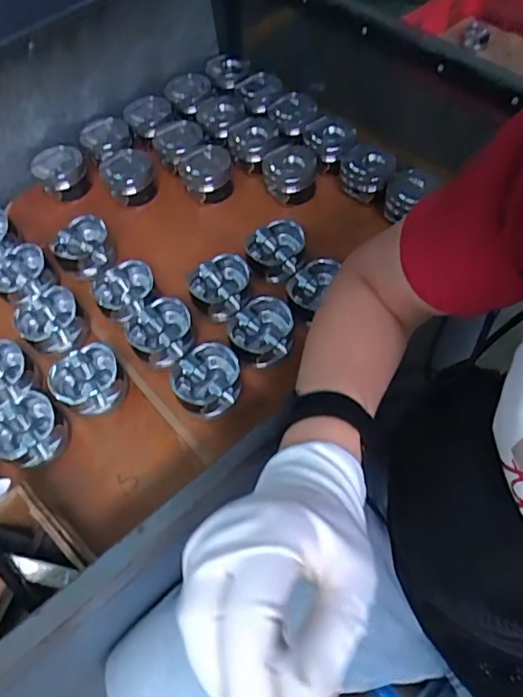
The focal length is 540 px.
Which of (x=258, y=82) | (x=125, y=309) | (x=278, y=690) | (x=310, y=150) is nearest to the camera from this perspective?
(x=278, y=690)

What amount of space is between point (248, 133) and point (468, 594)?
773mm

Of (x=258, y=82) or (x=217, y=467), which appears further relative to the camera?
(x=258, y=82)

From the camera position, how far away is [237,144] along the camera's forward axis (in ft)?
2.85

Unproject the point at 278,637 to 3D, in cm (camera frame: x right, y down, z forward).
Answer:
(0.7, 11.8, 22.2)

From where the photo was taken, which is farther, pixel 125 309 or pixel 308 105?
pixel 308 105

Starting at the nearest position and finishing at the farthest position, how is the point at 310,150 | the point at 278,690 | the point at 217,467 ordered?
the point at 278,690, the point at 217,467, the point at 310,150

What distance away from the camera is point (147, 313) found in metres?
0.71

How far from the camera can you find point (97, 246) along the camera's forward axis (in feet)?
2.59

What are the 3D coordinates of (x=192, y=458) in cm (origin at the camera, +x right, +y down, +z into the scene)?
(-8.4, 13.3, 65.5)

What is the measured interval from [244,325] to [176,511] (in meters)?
0.33

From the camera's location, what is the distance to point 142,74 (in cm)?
88.4

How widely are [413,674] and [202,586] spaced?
340 mm

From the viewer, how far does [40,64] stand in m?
0.82

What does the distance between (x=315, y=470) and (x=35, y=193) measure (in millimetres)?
760

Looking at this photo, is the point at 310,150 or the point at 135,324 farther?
the point at 310,150

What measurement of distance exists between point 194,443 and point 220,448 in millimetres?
33

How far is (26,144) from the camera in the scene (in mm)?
867

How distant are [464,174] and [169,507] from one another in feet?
1.01

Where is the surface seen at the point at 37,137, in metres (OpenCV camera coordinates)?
(-0.362, -0.342, 0.876)

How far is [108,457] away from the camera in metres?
0.68

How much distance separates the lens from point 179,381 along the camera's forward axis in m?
0.67

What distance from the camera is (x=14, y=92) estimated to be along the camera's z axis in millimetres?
827
